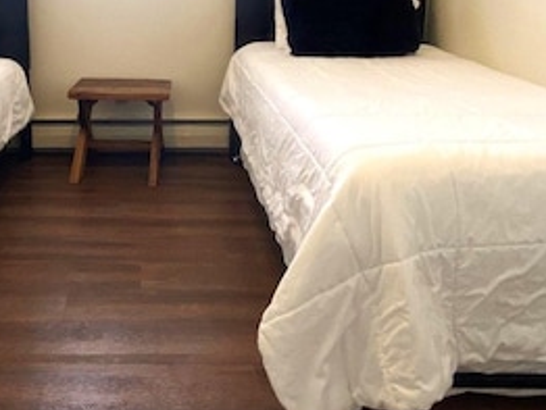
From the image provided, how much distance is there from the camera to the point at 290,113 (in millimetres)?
2006

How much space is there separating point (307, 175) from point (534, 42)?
1.42 meters

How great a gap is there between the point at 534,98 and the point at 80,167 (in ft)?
6.31

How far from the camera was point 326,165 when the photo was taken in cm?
159

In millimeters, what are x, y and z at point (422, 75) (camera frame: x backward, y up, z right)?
(-2528, 512, 559)

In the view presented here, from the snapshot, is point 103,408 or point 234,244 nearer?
point 103,408

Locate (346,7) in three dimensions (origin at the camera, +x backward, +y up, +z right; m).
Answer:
(-2.92, 0.93, 0.34)

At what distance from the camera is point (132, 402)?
160 cm

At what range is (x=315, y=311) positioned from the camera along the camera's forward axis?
145cm

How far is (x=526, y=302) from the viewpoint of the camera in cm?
160

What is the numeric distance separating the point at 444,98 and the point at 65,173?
6.02 ft

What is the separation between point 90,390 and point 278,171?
0.86 metres

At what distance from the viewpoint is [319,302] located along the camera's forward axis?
4.77 ft

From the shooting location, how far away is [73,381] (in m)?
1.64

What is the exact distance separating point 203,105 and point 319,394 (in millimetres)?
2153

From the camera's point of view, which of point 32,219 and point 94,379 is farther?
point 32,219

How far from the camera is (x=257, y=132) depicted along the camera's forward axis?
8.02 ft

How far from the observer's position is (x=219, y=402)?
5.39 ft

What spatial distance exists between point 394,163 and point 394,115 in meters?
0.40

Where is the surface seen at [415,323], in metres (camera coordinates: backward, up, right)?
(-1.48, -0.24, 0.29)
